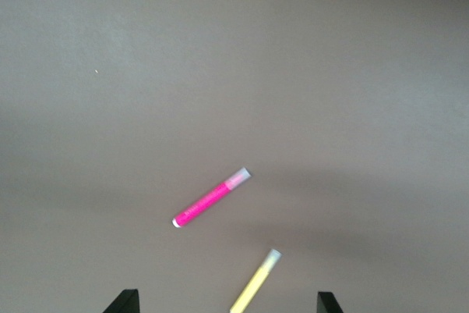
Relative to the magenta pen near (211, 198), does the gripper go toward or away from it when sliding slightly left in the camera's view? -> toward
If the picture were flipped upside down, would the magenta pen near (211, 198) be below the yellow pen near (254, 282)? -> yes
